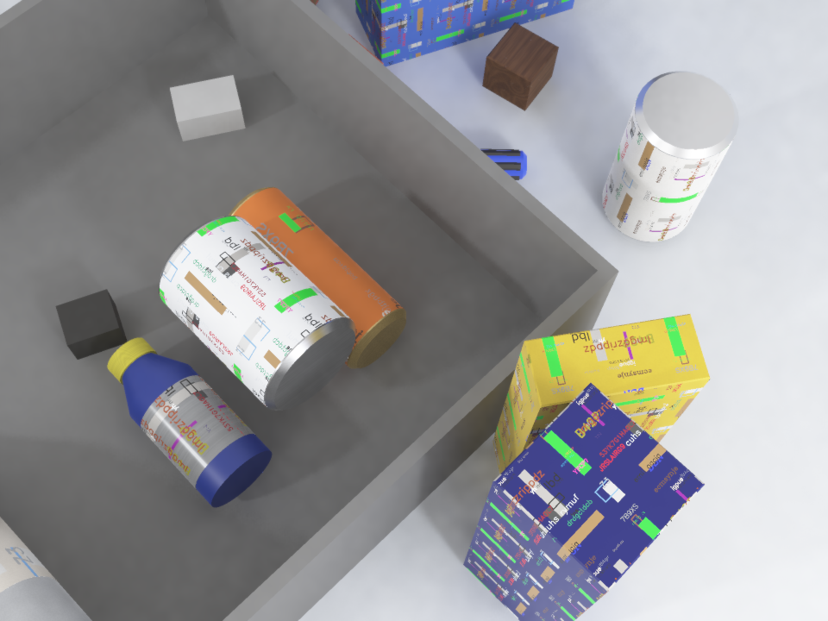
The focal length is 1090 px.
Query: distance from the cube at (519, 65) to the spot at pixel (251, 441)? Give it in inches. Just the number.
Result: 13.3
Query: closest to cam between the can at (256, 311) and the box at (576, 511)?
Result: box
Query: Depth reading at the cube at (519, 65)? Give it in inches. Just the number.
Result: 31.5
